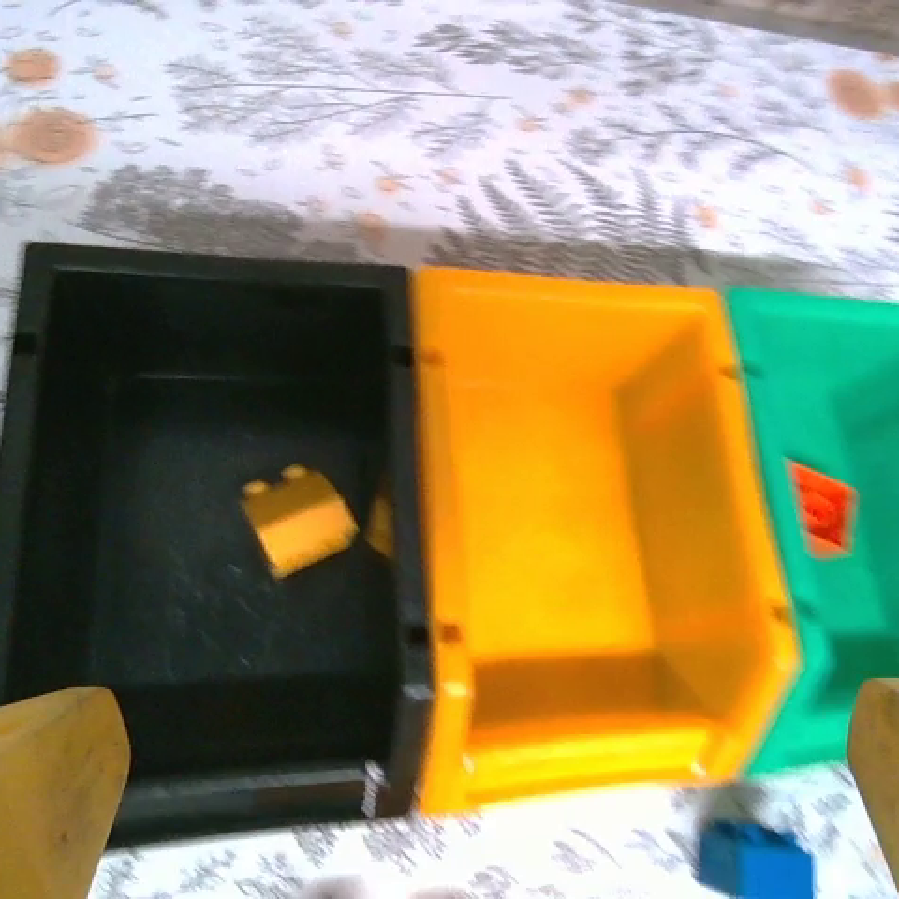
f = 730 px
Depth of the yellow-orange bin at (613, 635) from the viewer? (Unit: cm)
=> 30.5
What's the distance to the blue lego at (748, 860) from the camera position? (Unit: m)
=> 0.261
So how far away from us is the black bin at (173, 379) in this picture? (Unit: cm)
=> 29.3
